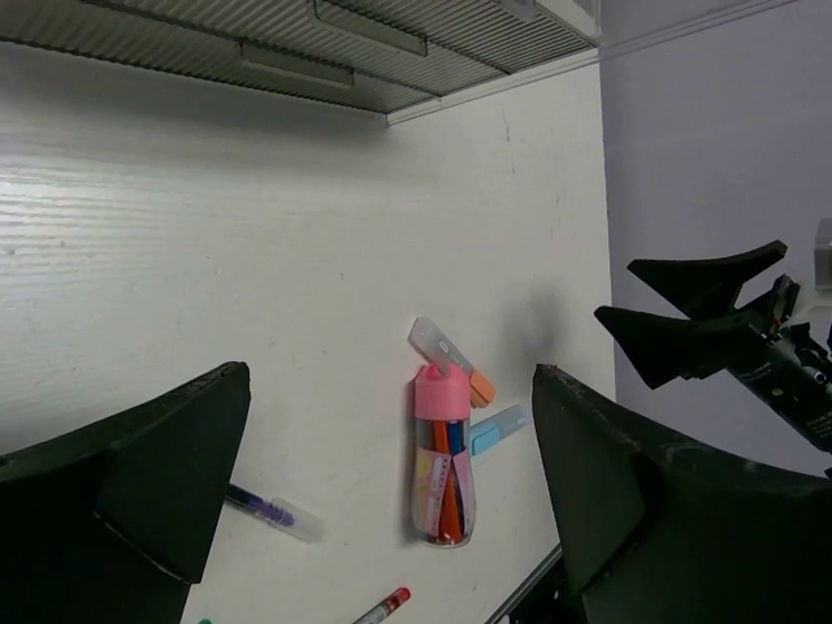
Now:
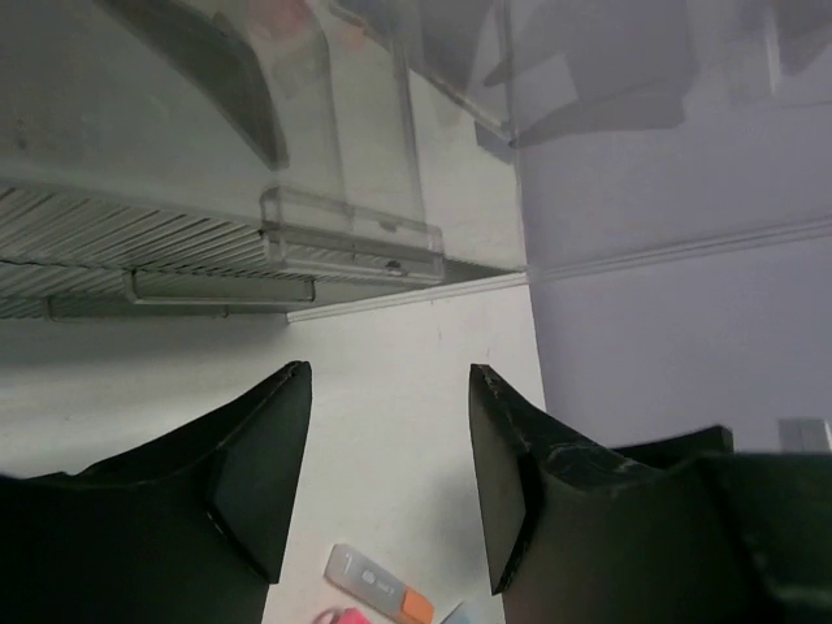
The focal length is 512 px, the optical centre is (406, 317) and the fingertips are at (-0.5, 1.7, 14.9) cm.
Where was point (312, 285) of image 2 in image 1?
[425, 44]
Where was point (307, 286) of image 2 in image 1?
[421, 44]
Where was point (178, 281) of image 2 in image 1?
[340, 18]
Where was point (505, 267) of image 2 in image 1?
[583, 31]
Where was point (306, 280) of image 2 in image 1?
[420, 38]
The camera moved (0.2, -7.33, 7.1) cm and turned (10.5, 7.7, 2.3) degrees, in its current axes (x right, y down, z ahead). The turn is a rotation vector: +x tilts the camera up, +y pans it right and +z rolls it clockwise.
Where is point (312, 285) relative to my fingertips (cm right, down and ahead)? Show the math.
In image 1: (425, 44)
Lens distortion: small
Corrected for the turn = (425, 44) rotated by (-10.5, -7.7, -2.3) degrees = (349, 155)
Disparity in y = 155 - 285 = -130 px
Pixels from centre = 155 - 317 = -162 px
Depth = (focal length × move down - pixels from centre × move ahead) / disparity = (512 × (-7.33) - (-162) × 7.1) / (-130) = (-3752.96 - (-1150.2)) / (-130) = -2602.76 / (-130) = 20.0 cm
Right of the camera = (x - centre x) × depth / focal length = (312 - 406) × 20.0 / 512 = -3.7 cm
Down from the camera = (y - centre y) × depth / focal length = (285 - 317) × 20.0 / 512 = -1.2 cm
Offset = (right, down, depth) - fingertips = (-3.7, -1.2, 20.0) - (-0.5, 1.7, 14.9) = (-3.2, -2.9, 5.1) cm
Is that point where the fingertips would close? no
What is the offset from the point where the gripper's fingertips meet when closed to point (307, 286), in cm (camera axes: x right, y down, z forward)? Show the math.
In image 1: (421, 44)
Lens distortion: small
Corrected for the turn = (421, 44) rotated by (-10.5, -7.7, -2.3) degrees = (345, 155)
Disparity in y = 155 - 286 = -131 px
Pixels from centre = 155 - 317 = -162 px
Depth = (focal length × move down - pixels from centre × move ahead) / disparity = (512 × (-7.33) - (-162) × 7.1) / (-131) = (-3752.96 - (-1150.2)) / (-131) = -2602.76 / (-131) = 19.9 cm
Right of the camera = (x - centre x) × depth / focal length = (307 - 406) × 19.9 / 512 = -3.8 cm
Down from the camera = (y - centre y) × depth / focal length = (286 - 317) × 19.9 / 512 = -1.2 cm
Offset = (right, down, depth) - fingertips = (-3.8, -1.2, 19.9) - (-0.5, 1.7, 14.9) = (-3.3, -2.9, 5.0) cm
Is that point where the fingertips would close? no
